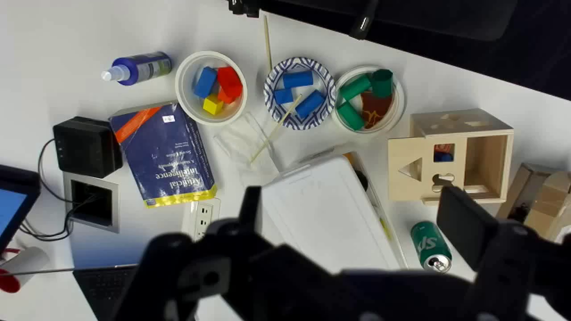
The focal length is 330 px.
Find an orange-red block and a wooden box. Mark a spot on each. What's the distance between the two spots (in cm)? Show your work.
Orange-red block: pixel (226, 96), depth ≈ 69.5 cm
Wooden box: pixel (460, 163), depth ≈ 59.4 cm
Offset in the image plane ≈ 46.5 cm
Depth offset = 69.5 − 59.4 = 10.1 cm
Total distance = √(offset in the image plane² + depth offset²) = √(46.5² + 10.1²) = 47.6 cm
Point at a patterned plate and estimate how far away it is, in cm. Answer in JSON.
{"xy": [270, 84], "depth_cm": 68.4}
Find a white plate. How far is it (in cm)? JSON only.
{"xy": [399, 103], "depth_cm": 66.8}
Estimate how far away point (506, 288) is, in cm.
8.1
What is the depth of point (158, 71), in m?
0.677
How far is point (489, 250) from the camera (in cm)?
9.7
